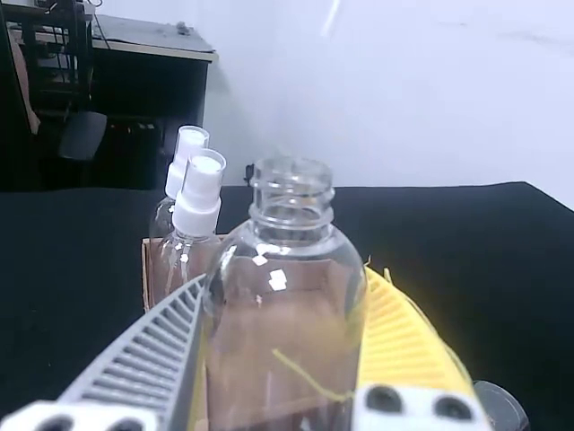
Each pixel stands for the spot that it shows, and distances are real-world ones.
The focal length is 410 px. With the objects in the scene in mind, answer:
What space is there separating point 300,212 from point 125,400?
0.055 metres

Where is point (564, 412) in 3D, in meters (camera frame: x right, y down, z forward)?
(0.213, 0.149, 0.299)

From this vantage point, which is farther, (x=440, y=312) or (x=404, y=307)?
(x=440, y=312)

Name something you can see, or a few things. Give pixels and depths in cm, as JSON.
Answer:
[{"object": "bottle", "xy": [282, 314], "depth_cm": 9.5}]

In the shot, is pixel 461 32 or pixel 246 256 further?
pixel 461 32

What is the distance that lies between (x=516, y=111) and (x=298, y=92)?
2.811 ft

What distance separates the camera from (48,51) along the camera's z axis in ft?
4.265

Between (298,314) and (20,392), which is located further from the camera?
(20,392)

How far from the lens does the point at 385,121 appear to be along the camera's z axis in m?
1.132

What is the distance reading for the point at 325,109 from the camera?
1382 millimetres

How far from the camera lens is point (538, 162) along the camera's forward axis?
0.770 meters

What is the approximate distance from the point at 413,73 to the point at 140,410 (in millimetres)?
1100

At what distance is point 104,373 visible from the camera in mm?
85

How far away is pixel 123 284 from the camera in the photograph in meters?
0.335

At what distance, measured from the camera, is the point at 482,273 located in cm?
45.3

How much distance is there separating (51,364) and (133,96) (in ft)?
5.568

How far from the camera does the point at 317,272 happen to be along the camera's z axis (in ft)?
0.325

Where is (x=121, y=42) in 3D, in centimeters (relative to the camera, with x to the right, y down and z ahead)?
(-62.3, -67.7, 165.0)
